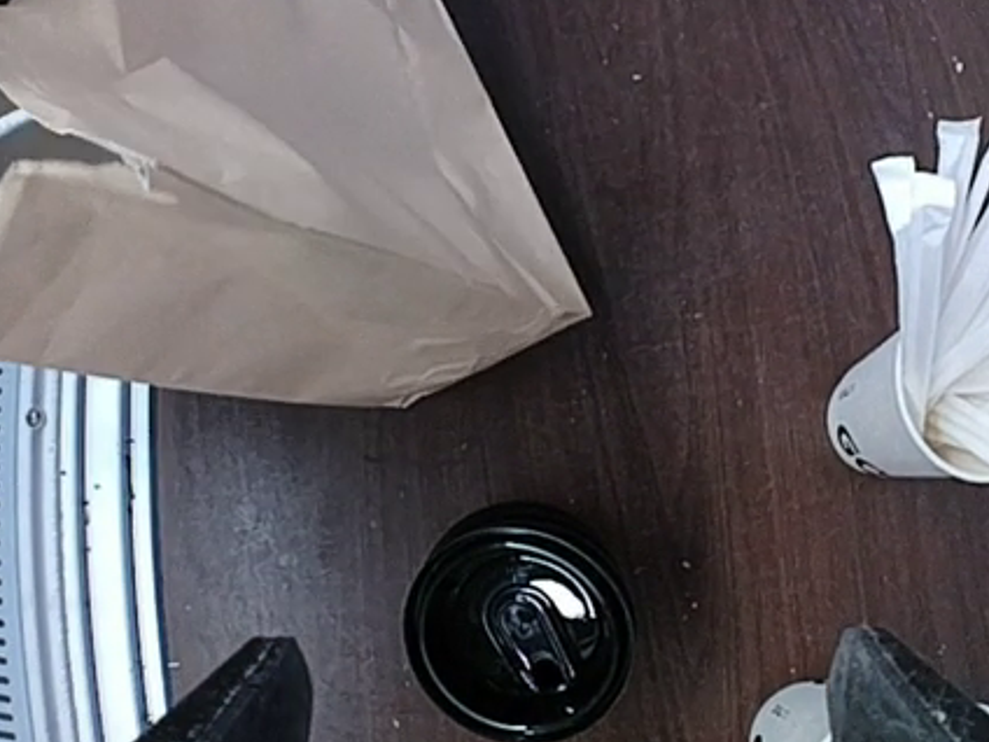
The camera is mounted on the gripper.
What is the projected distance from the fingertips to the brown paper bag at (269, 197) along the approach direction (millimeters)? 145 mm
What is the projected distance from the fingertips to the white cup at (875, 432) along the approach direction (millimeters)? 218 mm
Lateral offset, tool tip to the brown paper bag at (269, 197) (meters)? 0.085 m to the left
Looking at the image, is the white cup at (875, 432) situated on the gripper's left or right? Right
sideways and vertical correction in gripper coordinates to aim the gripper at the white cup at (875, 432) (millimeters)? 144 mm to the right, 121 mm down
